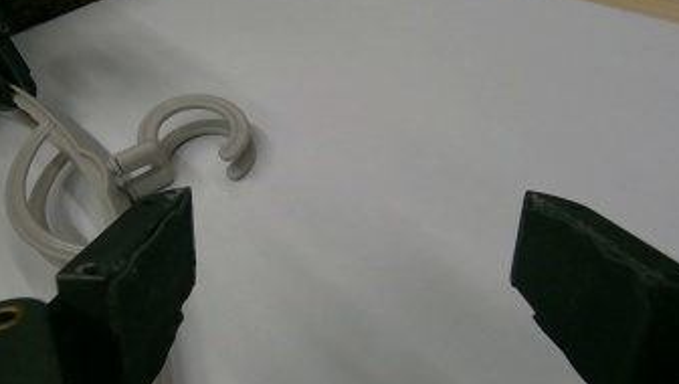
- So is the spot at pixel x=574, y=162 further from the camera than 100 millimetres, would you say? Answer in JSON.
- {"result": true}
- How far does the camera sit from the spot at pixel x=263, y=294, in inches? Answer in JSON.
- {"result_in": 8.5}
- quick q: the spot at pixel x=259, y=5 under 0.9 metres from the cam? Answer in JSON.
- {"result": true}
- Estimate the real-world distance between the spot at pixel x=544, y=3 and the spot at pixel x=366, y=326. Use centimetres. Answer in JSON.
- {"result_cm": 31.9}
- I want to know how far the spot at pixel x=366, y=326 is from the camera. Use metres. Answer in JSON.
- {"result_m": 0.204}
